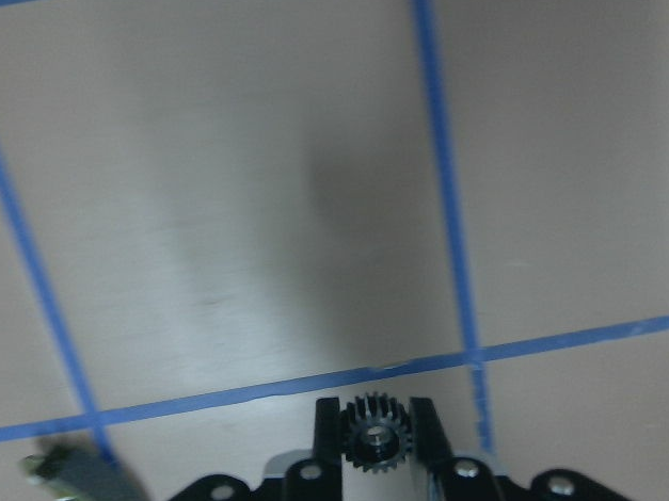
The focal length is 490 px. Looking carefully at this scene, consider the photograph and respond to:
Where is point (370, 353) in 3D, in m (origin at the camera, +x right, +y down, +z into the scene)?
(0.022, 0.063, 0.304)

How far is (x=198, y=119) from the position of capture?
26.4cm

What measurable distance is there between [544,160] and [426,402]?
185 millimetres

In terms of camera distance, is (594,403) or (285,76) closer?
(285,76)

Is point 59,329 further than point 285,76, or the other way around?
point 59,329

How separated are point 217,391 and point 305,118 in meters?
0.17

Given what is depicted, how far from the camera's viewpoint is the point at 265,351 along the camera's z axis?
0.30 metres

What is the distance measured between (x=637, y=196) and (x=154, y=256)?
0.28 metres

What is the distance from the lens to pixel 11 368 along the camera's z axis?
0.968ft

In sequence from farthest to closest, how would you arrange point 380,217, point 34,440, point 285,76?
point 34,440 > point 380,217 > point 285,76

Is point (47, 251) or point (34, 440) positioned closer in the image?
point (47, 251)

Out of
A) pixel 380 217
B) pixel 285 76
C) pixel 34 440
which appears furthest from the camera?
pixel 34 440

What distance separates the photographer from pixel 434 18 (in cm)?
25.6

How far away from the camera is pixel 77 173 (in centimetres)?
26.8

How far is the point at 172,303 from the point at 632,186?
0.902 ft

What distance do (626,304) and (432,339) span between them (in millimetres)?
122

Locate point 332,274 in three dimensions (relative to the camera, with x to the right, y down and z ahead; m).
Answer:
(-0.001, 0.014, 0.289)

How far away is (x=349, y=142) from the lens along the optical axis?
270 millimetres

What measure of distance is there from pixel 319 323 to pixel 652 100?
225 mm

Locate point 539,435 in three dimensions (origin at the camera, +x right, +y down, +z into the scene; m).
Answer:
(0.135, 0.122, 0.325)

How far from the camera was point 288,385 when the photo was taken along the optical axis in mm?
306

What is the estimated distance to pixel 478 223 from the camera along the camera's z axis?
0.29 m

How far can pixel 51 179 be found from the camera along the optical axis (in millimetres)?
268
